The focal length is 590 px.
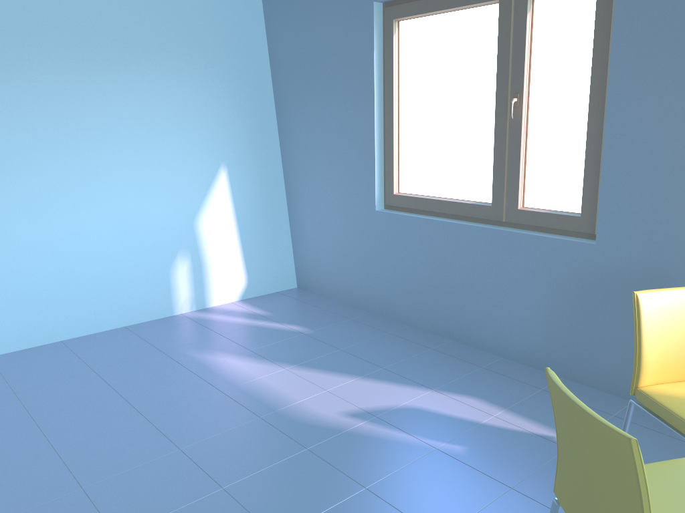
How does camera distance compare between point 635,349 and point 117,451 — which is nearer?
point 635,349

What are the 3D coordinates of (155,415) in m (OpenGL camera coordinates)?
(-0.86, -0.73, -2.73)

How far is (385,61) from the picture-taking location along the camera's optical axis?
11.9ft

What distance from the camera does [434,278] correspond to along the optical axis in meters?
3.56

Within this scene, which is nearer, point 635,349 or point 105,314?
point 635,349

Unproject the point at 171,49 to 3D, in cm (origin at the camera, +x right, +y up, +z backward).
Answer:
(-114, 138, -397)

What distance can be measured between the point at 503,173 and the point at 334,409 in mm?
1500

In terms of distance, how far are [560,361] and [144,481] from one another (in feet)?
6.65

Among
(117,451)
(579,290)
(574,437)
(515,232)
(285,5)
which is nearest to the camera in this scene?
(574,437)

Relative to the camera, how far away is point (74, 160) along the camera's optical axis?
11.8ft

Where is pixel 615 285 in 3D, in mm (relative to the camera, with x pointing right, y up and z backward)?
(1249, -133, -2711)

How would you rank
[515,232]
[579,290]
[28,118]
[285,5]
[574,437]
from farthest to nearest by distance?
[285,5], [28,118], [515,232], [579,290], [574,437]

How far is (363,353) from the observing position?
3.38 m

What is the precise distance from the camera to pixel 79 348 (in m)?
3.55

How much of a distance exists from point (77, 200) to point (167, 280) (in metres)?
0.78

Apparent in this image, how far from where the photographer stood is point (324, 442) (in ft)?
8.09

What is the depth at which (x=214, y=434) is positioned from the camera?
2.55m

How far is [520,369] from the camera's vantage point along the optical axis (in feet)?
10.2

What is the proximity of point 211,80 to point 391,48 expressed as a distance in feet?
4.43

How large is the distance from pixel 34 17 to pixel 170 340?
6.71 feet

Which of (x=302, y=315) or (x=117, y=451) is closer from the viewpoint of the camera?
(x=117, y=451)

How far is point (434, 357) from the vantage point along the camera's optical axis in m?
3.30

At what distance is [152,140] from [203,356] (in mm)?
1504
